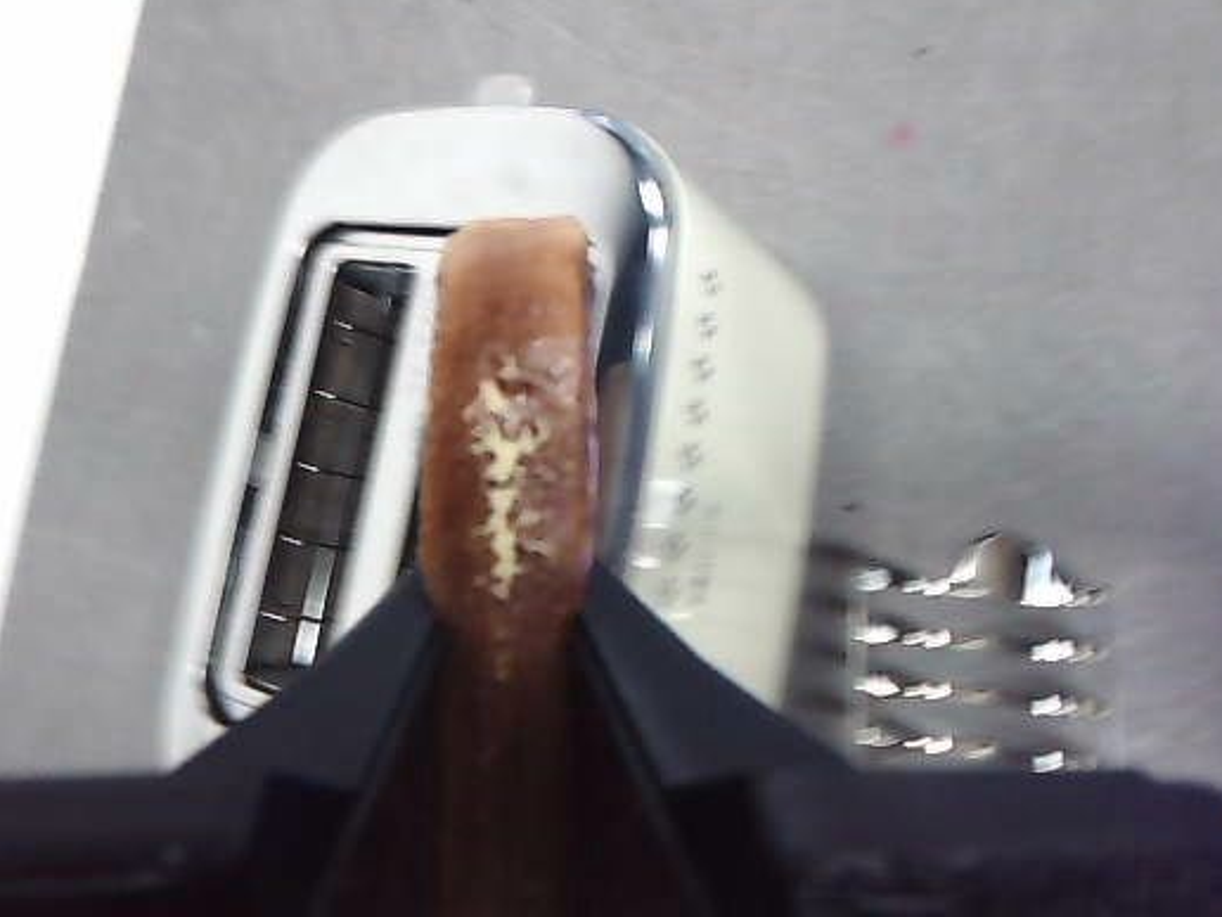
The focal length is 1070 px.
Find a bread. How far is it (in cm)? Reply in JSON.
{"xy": [507, 449], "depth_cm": 10.1}
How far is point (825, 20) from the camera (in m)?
0.484
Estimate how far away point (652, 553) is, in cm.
30.2
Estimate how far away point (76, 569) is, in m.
0.667
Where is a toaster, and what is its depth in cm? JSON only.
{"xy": [709, 335], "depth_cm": 32.7}
